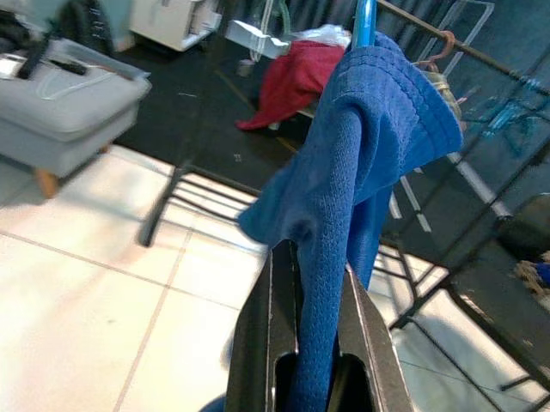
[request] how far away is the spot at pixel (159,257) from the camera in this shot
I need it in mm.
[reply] The spot at pixel (159,257) sits about 1020 mm away.
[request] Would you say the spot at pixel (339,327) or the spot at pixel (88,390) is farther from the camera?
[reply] The spot at pixel (88,390) lies farther out.
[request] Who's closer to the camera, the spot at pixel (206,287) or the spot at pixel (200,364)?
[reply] The spot at pixel (200,364) is closer.
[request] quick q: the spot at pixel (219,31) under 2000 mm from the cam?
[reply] Yes.
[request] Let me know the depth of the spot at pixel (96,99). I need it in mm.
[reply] About 925 mm.
